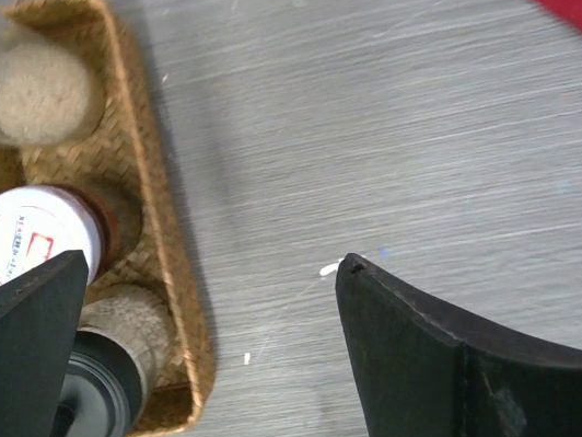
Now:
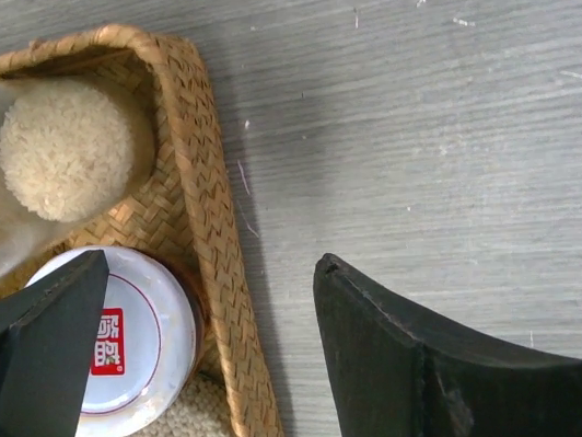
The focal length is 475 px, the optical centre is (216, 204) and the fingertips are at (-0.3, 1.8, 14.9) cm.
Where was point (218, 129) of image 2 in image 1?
[145, 84]
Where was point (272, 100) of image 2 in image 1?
[182, 59]
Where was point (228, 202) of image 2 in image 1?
[157, 141]
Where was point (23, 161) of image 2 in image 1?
[8, 99]
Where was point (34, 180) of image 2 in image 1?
[16, 113]
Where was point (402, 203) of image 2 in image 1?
[275, 127]
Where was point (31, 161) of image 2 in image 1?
[14, 99]
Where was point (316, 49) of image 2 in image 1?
[210, 23]
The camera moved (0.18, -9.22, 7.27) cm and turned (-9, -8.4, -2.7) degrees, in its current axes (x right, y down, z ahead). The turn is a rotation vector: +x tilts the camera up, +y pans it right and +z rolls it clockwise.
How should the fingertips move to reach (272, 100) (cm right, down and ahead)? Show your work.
Same point in image 1: (182, 59)
Lens distortion: small
With the camera's turn undone = (182, 59) rotated by (9, 8.4, 2.7) degrees = (261, -28)
Parallax in y = -28 − 100 = -128 px
Pixels from centre = -28 − 204 = -232 px
Depth = (focal length × move down − pixels from centre × move ahead) ÷ parallax = (475 × (-9.22) − (-232) × 7.27) ÷ (-128) = (-4379.5 − (-1686.64)) ÷ (-128) = -2692.86 ÷ (-128) = 21.0 cm
Right of the camera = (x − centre x) × depth ÷ focal length = (272 − 216) × 21.0 ÷ 475 = 2.5 cm
Down from the camera = (y − centre y) × depth ÷ focal length = (100 − 204) × 21.0 ÷ 475 = -4.6 cm
From the fingertips = (right, down, depth) − fingertips = (2.5, -4.6, 21.0) − (-0.3, 1.8, 14.9) = (2.8, -6.4, 6.1) cm
Between the fingers? no
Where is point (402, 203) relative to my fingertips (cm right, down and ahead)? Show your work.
Same point in image 1: (275, 127)
Lens distortion: small
With the camera's turn undone = (275, 127) rotated by (9, 8.4, 2.7) degrees = (357, 49)
Parallax in y = 49 − 203 = -154 px
Pixels from centre = 49 − 204 = -155 px
Depth = (focal length × move down − pixels from centre × move ahead) ÷ parallax = (475 × (-9.22) − (-155) × 7.27) ÷ (-154) = (-4379.5 − (-1126.85)) ÷ (-154) = -3252.65 ÷ (-154) = 21.1 cm
Right of the camera = (x − centre x) × depth ÷ focal length = (402 − 216) × 21.1 ÷ 475 = 8.3 cm
Down from the camera = (y − centre y) × depth ÷ focal length = (203 − 204) × 21.1 ÷ 475 = 0.0 cm
From the fingertips = (right, down, depth) − fingertips = (8.3, 0.0, 21.1) − (-0.3, 1.8, 14.9) = (8.6, -1.8, 6.2) cm
Between the fingers? no
